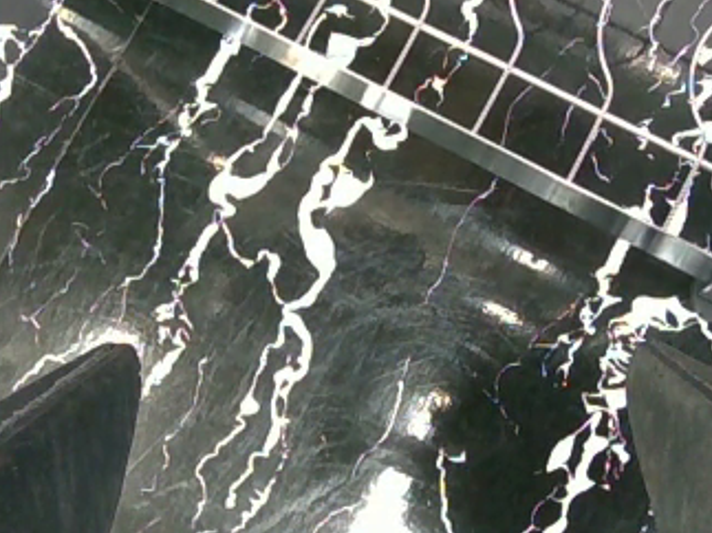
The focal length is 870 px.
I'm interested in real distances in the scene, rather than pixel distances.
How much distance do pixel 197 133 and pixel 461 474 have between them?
18.2cm

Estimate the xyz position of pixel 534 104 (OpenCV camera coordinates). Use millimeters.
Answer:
(76, -69, 362)

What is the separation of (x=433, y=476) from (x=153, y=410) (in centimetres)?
11.8

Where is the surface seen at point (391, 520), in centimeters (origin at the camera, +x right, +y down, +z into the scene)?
(1.4, 10.0, 34.0)

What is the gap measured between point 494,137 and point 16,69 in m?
0.217

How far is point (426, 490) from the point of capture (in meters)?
0.340

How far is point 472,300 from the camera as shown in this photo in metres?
0.351

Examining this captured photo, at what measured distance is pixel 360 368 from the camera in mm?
352

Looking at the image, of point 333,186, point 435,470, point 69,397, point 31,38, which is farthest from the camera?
point 31,38

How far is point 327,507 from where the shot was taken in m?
0.344

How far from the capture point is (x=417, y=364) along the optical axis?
0.349 m

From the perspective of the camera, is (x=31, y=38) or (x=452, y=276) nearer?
(x=452, y=276)

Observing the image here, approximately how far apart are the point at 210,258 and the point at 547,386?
0.488ft

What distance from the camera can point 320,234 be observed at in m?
0.363

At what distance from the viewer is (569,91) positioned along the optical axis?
0.361m

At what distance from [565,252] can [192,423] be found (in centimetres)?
16.7

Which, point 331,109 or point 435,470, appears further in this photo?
point 331,109

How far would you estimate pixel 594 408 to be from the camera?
338 mm

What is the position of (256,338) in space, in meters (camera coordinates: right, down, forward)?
(-0.041, 0.029, 0.359)

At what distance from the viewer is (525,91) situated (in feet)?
1.189

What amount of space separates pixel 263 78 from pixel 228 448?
159 mm

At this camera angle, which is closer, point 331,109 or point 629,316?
point 629,316

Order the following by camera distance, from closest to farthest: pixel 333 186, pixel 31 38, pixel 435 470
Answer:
pixel 435 470 < pixel 333 186 < pixel 31 38
